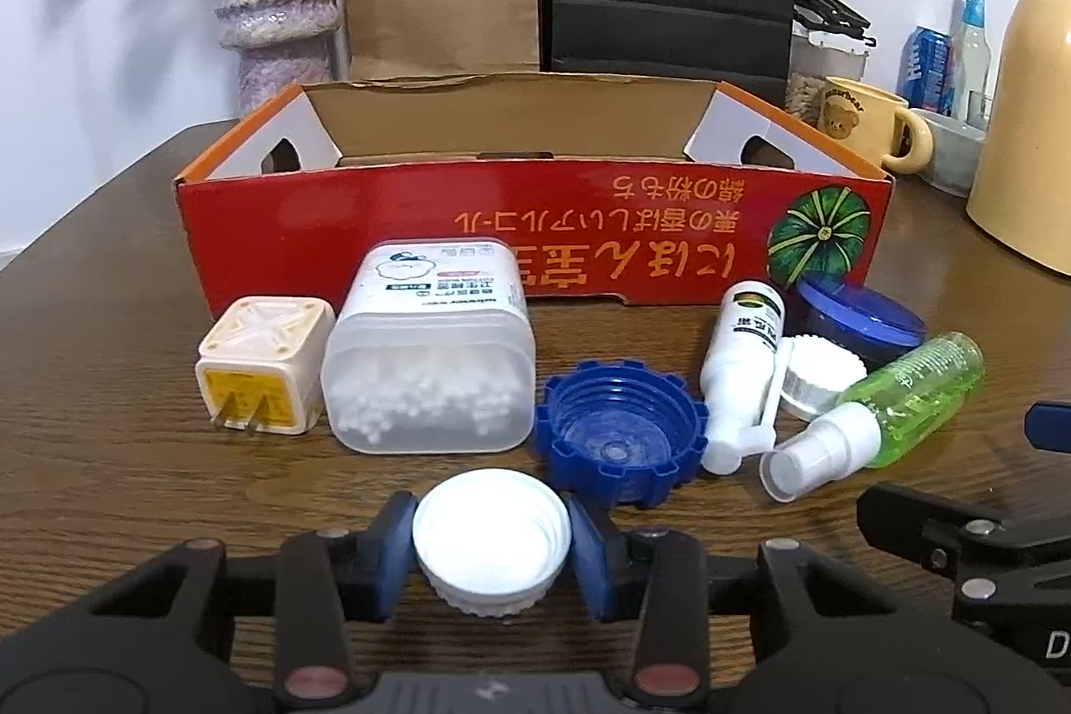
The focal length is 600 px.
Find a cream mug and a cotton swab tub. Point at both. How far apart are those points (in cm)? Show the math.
Cream mug: at (870, 124), depth ≈ 48.5 cm
Cotton swab tub: at (431, 354), depth ≈ 18.3 cm
Offset in the image plane ≈ 46.2 cm
Depth offset = 48.5 − 18.3 = 30.2 cm
Total distance = √(offset in the image plane² + depth offset²) = √(46.2² + 30.2²) = 55.2 cm
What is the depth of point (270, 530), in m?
0.172
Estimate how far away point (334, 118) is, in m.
0.423
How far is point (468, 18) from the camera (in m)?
0.553
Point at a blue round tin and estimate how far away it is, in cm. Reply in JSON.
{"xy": [862, 317], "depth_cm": 22.5}
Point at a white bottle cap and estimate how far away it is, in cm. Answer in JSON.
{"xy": [493, 535], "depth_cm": 13.8}
